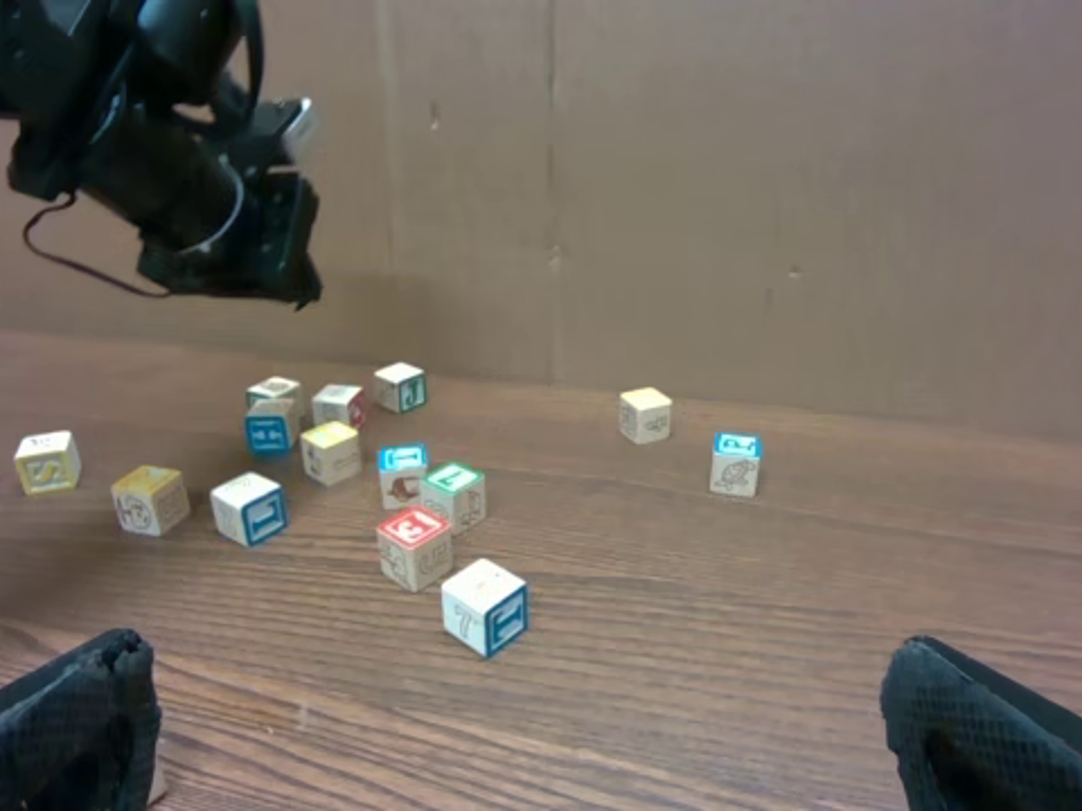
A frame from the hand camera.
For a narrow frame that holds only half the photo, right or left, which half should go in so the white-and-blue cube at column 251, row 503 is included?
Left
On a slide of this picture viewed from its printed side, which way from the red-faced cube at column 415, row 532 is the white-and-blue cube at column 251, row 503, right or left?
Left
